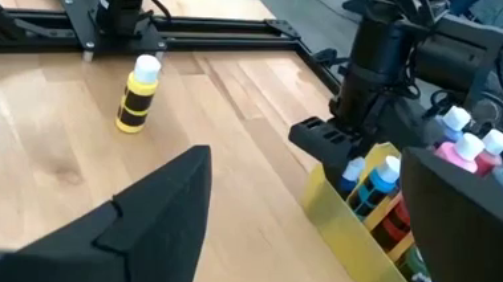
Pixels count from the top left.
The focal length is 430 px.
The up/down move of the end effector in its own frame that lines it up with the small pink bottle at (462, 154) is 18.8 centimeters down.
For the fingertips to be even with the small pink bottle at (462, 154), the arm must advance 34.7 centimeters.
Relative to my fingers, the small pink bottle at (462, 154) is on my right.
